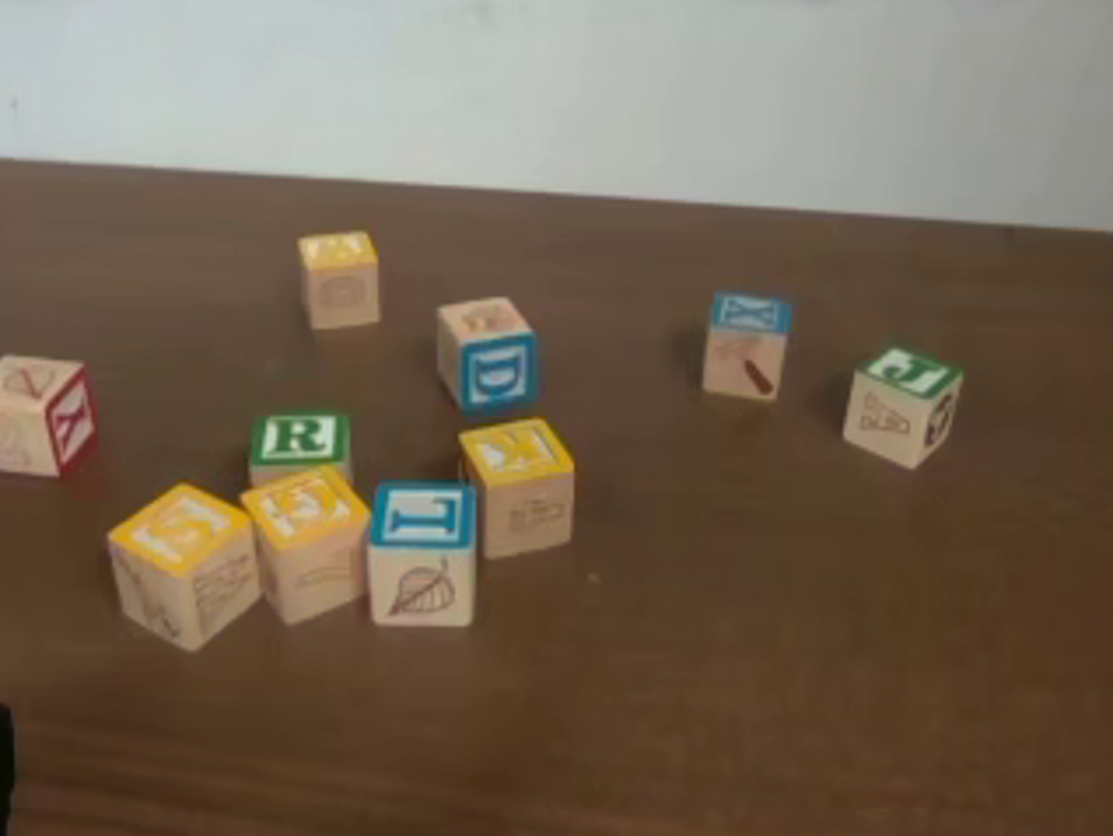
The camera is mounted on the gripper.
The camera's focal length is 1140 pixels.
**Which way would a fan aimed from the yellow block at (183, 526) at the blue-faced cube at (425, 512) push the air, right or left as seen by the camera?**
Right.

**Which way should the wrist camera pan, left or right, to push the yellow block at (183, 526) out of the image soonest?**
Right.

